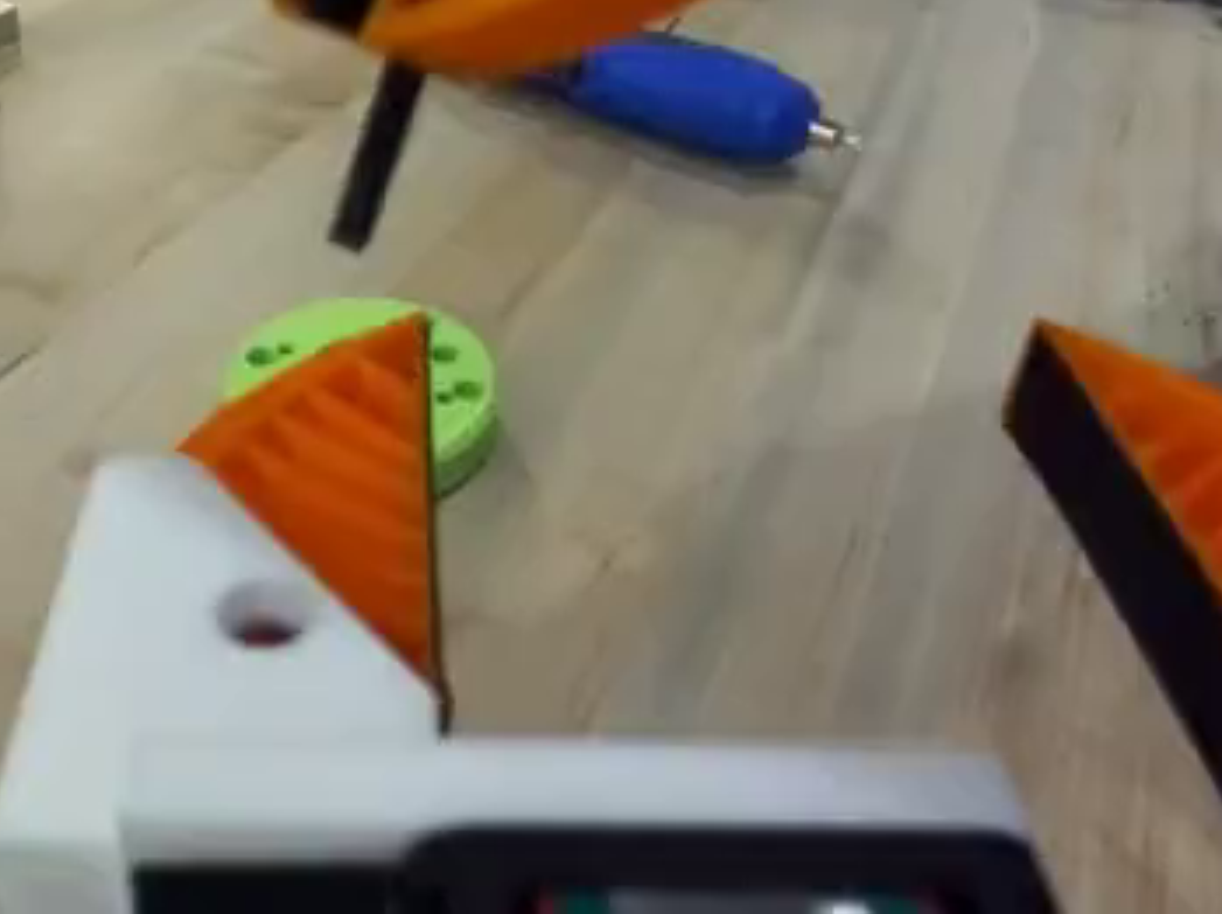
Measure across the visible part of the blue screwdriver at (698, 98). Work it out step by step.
Physical span ≈ 4.7 cm
Endpoints: (682, 149), (716, 46)
Span in the image = sqrt((716 - 682)^2 + (149 - 46)^2) = 108 px
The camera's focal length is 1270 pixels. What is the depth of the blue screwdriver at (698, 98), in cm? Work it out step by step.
Distance from the camera = focal length * physical span / span in the image = 1270 * 4.7 / 108 = 55.3 cm
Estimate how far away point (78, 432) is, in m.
0.413
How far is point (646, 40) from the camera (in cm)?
57.7
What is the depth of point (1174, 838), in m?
0.316
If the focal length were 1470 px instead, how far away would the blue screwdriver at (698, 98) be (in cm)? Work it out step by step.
Distance from the camera = focal length * physical span / span in the image = 1470 * 4.7 / 108 = 64.0 cm
